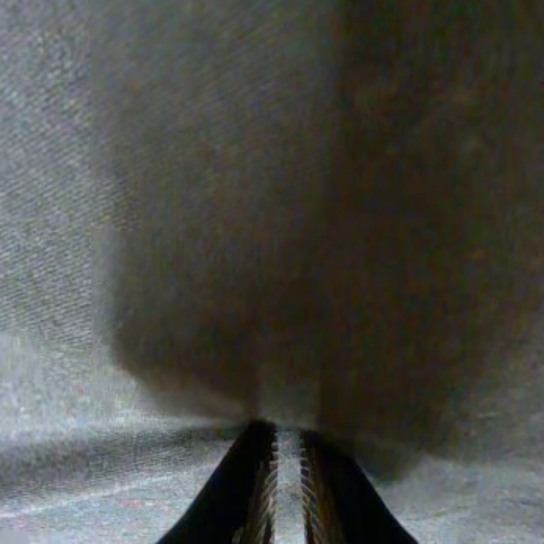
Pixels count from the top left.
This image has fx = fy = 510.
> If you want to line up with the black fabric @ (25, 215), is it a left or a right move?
That's left.
